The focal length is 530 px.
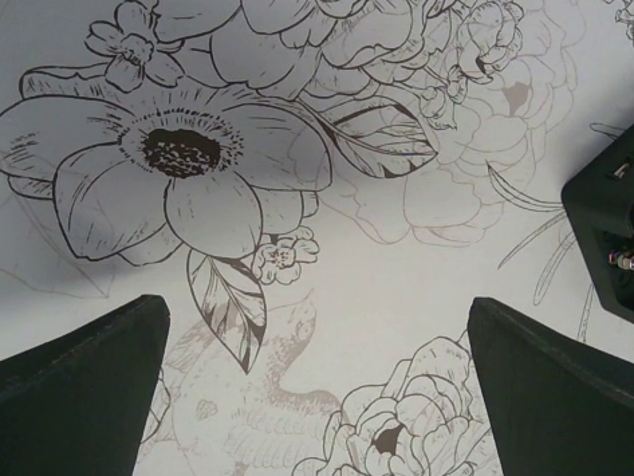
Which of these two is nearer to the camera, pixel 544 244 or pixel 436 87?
pixel 436 87

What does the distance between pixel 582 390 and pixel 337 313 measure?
0.124 meters

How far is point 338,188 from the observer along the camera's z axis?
185 millimetres

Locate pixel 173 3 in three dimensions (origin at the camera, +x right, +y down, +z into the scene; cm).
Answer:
(-4.0, -6.6, 14.7)

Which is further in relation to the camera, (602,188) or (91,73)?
(602,188)

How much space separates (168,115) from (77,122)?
0.082 ft

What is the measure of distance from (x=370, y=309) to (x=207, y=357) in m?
0.065

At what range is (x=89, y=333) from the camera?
0.113m

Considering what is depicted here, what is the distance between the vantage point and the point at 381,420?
226mm

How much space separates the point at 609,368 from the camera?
88 mm

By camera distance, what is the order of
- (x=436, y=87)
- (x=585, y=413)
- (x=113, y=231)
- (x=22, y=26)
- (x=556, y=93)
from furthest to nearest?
(x=556, y=93)
(x=436, y=87)
(x=113, y=231)
(x=22, y=26)
(x=585, y=413)

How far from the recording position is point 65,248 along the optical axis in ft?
0.507

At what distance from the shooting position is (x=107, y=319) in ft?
0.404

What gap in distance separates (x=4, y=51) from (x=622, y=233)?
22.0cm

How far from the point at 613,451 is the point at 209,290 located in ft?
0.429

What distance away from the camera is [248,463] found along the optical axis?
205 millimetres

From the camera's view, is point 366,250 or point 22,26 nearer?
point 22,26

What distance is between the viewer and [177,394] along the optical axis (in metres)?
0.184

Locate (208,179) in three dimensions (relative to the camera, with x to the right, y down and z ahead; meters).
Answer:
(-0.034, -0.019, 0.165)

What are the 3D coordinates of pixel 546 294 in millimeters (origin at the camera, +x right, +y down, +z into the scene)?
(107, 26, 244)

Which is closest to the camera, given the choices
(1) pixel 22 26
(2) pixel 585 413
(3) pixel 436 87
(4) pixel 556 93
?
(2) pixel 585 413

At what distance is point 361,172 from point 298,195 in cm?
2.5

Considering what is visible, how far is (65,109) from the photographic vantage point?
0.144 m
